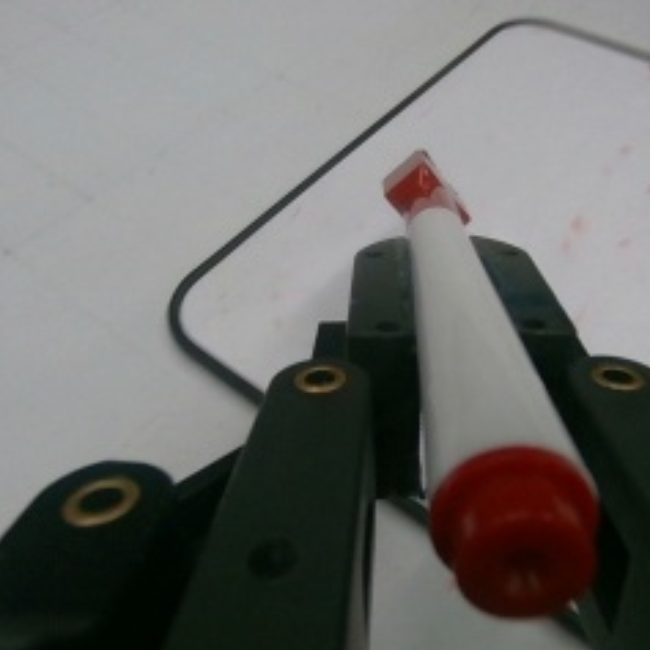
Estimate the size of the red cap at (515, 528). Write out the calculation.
Physical size ≈ 1.7 cm
Edge pixels: (515, 448), (515, 615)
Size in the image = 615 − 448 = 167 px
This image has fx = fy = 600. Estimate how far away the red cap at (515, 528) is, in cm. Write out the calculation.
Distance = focal length × physical size / size in the image = 600 × 1.7 / 167 = 6.1 cm
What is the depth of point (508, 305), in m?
0.088
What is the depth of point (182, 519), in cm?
6.4
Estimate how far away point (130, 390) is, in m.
0.155
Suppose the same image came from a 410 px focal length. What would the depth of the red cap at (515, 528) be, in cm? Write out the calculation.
Distance = focal length × physical size / size in the image = 410 × 1.7 / 167 = 4.2 cm
